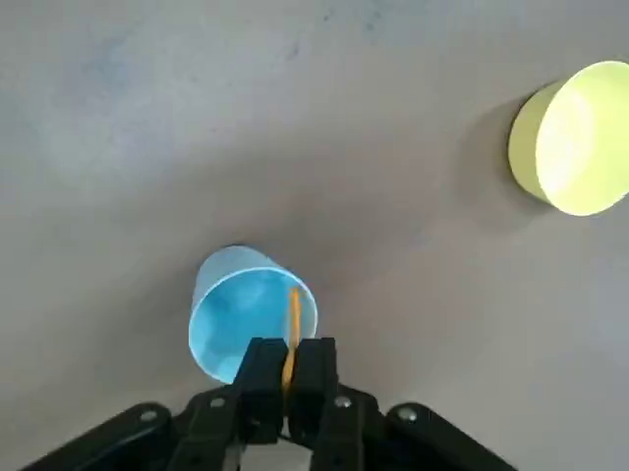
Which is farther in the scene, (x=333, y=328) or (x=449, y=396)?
(x=449, y=396)

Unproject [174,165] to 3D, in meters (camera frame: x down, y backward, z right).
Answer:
(-0.052, -0.265, -0.100)

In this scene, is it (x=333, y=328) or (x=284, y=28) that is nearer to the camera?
(x=284, y=28)

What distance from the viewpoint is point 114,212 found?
26.3 centimetres

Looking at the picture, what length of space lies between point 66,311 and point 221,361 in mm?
129

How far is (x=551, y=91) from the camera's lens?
11.46 inches

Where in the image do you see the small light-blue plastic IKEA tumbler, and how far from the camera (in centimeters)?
[247, 309], 29.0 centimeters

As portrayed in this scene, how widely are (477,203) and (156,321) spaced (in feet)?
0.939

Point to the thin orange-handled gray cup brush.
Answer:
[292, 329]

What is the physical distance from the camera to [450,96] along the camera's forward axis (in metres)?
0.306

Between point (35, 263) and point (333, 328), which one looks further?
point (333, 328)

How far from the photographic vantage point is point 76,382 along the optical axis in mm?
285

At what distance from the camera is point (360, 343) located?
0.344 meters

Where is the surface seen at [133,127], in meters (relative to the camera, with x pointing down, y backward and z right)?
(-0.075, -0.252, -0.123)

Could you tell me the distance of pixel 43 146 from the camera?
0.793 feet

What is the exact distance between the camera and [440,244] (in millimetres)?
339

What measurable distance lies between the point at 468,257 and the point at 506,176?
0.264ft

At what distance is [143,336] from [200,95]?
183 millimetres

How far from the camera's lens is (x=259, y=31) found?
25.8 cm
